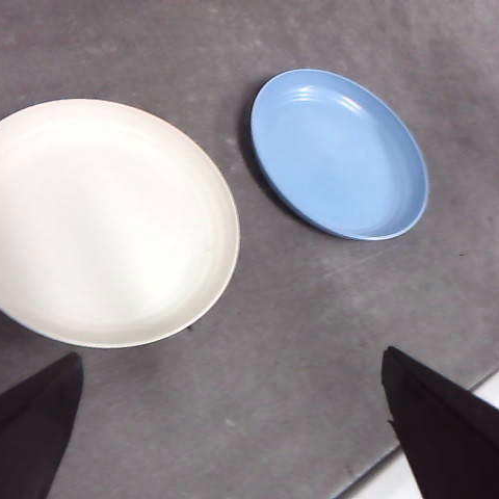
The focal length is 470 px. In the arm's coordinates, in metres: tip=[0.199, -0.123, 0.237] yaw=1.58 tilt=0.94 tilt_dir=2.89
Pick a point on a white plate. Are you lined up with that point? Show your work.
White plate: at (94, 218)
Going straight down, the gripper lands at: (124, 464)
Offset right in the image ≈ -0.044 m
Offset up in the image ≈ 0.168 m
Image right, in the arm's axes = (cos(yaw), sin(yaw)) = (cos(1.58), sin(1.58)) = (-0.009, 1.000)
Image up, in the arm's axes = (-sin(yaw), cos(yaw)) = (-1.000, -0.009)
Move = offset right * image right + offset up * image up = -0.044 * (-0.009, 1.000) + 0.168 * (-1.000, -0.009) = (-0.168, -0.046) m
Target = tip + move = (0.199, -0.123) + (-0.168, -0.046) = (0.031, -0.169) m
Length of the move = sqrt((-0.168)^2 + (-0.046)^2) = 0.174 m
Lined up (within 0.02 m)? 0.174 >= 0.02, so no
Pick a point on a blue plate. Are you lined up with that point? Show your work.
Blue plate: at (338, 155)
Going straight down, the gripper lands at: (124, 464)
Offset right in the image ≈ 0.183 m
Offset up in the image ≈ 0.297 m
Image right, in the arm's axes = (cos(yaw), sin(yaw)) = (cos(1.58), sin(1.58)) = (-0.009, 1.000)
Image up, in the arm's axes = (-sin(yaw), cos(yaw)) = (-1.000, -0.009)
Move = offset right * image right + offset up * image up = 0.183 * (-0.009, 1.000) + 0.297 * (-1.000, -0.009) = (-0.299, 0.180) m
Target = tip + move = (0.199, -0.123) + (-0.299, 0.180) = (-0.100, 0.057) m
Length of the move = sqrt((-0.299)^2 + 0.180^2) = 0.349 m
Lined up (within 0.02 m)? 0.349 >= 0.02, so no
